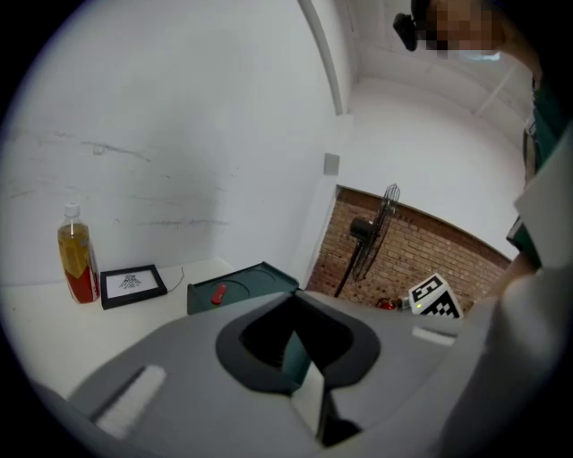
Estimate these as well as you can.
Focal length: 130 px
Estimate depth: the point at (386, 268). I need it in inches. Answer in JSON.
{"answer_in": 48.3}

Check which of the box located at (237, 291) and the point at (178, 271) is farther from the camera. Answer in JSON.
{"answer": "point at (178, 271)"}

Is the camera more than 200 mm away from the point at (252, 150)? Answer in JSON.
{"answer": true}

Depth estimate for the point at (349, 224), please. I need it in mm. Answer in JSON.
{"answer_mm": 1403}

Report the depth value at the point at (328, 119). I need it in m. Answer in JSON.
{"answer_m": 0.953}

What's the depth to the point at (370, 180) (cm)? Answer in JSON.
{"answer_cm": 113.9}

